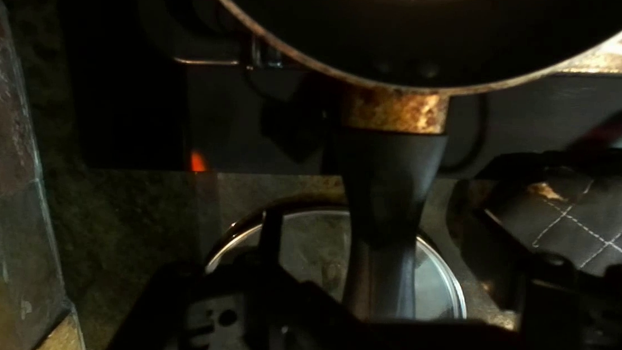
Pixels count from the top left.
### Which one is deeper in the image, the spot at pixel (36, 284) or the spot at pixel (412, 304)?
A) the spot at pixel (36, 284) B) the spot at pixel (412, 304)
A)

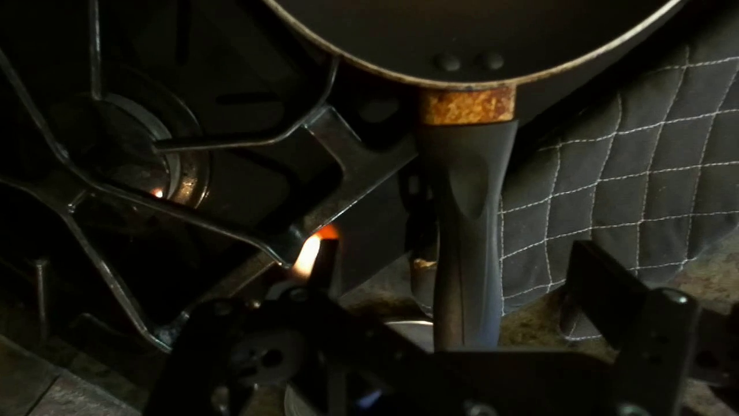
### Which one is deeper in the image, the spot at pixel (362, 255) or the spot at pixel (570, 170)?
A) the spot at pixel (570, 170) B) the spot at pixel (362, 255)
B)

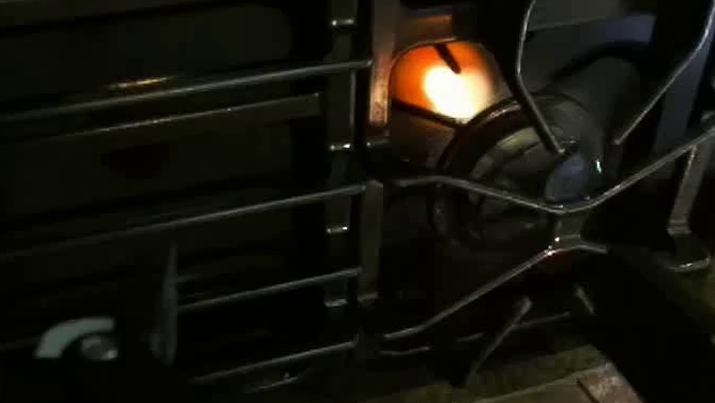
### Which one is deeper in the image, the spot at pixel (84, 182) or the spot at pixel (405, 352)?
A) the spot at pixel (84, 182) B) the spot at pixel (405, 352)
B)

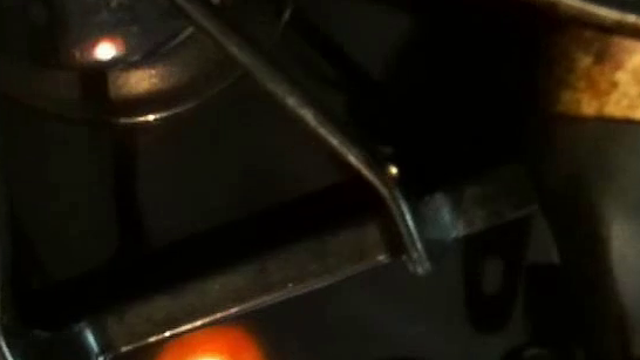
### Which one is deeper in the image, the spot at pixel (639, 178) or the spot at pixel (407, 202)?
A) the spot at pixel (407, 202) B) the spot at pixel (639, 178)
A)

